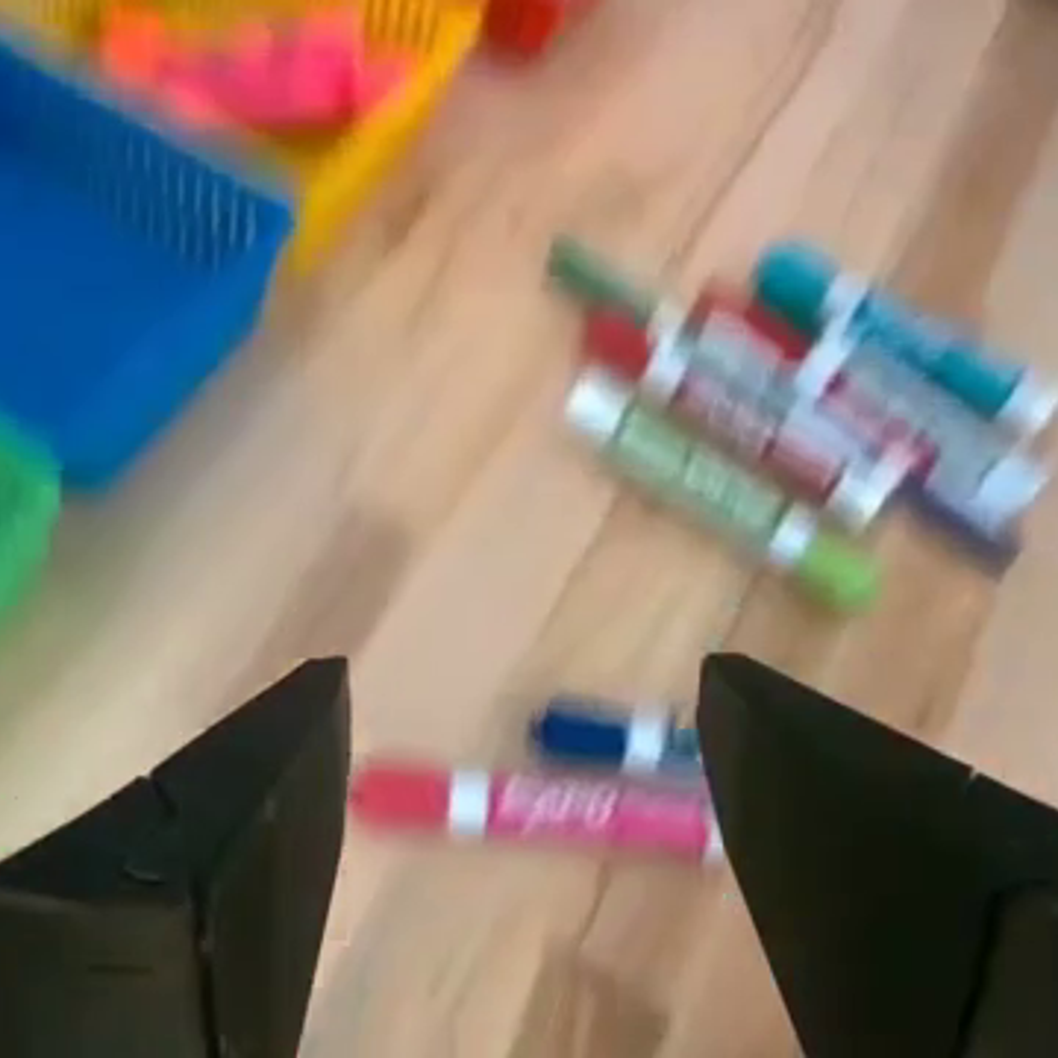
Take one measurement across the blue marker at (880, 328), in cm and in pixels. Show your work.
Physical size ≈ 12.1 cm
Edges: (759, 261), (1046, 421)
Size in pixels = √((1046 - 759)² + (421 - 261)²) = 329 px
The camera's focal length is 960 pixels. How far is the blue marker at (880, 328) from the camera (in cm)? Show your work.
Distance = focal length · physical size / size in pixels = 960 · 12.1 / 329 = 35.3 cm
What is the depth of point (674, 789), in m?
0.28
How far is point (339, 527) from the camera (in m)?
0.31
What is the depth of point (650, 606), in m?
0.32
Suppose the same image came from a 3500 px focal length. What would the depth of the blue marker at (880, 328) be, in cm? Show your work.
Distance = focal length · physical size / size in pixels = 3500 · 12.1 / 329 = 128.7 cm
